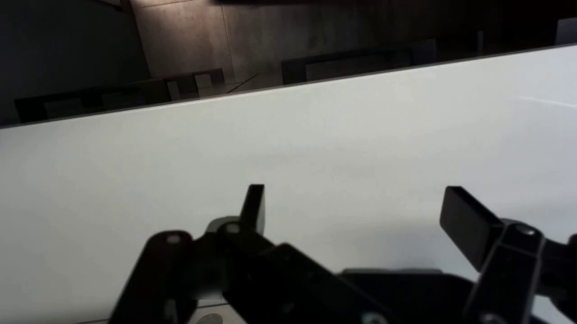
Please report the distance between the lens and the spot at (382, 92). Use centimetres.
36.1
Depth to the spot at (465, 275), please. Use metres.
0.435
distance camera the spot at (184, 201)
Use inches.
15.6
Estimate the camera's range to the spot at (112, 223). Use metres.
0.404
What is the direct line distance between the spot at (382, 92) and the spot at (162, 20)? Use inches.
59.1
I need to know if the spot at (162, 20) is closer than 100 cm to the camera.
nope
